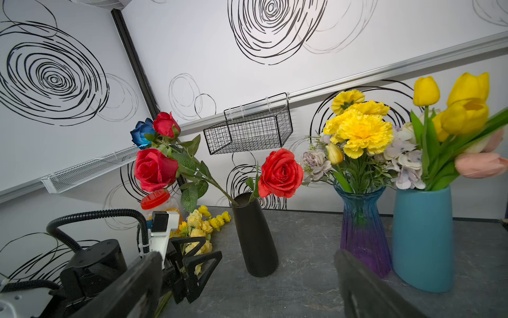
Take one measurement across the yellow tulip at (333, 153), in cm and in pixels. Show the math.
Real span ≈ 4.3 cm
Edge pixels: (327, 145), (340, 162)
Span in the image = √((340 − 327)² + (162 − 145)²) = 21 px
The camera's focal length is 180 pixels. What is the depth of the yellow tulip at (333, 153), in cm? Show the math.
Distance from the camera = focal length × real span / span in the image = 180 × 4.3 / 21 = 36.9 cm
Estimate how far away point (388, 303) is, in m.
0.061
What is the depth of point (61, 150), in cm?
61.6
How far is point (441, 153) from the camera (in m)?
0.260
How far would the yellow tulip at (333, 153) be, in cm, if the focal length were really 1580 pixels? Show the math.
Distance from the camera = focal length × real span / span in the image = 1580 × 4.3 / 21 = 323.5 cm
